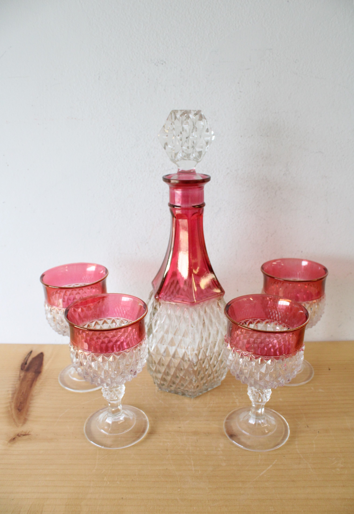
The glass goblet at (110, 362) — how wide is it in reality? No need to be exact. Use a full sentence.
The physical width of the glass goblet at (110, 362) comes out to 3 inches.

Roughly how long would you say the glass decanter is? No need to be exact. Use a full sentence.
The actual length of the glass decanter is close to 12 inches.

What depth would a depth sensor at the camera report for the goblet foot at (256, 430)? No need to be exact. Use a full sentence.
Relative to the camera, the goblet foot at (256, 430) sits at a depth of 22 inches.

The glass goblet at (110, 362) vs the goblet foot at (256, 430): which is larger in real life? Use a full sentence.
Going by longest dimension, the larger of the goblet foot at (256, 430) and the glass goblet at (110, 362) is the glass goblet.

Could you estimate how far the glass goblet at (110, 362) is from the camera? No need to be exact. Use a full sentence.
The distance from the camera to the glass goblet at (110, 362) is 20 inches.

